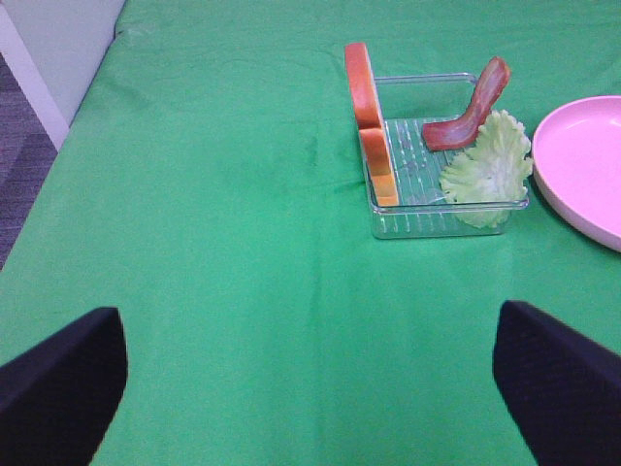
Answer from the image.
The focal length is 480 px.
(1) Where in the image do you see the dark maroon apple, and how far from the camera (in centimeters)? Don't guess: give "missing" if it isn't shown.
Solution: missing
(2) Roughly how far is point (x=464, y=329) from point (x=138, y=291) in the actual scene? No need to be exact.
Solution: 27 centimetres
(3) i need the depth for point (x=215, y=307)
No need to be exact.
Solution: 40 centimetres
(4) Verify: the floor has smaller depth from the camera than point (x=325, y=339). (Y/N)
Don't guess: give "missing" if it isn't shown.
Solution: N
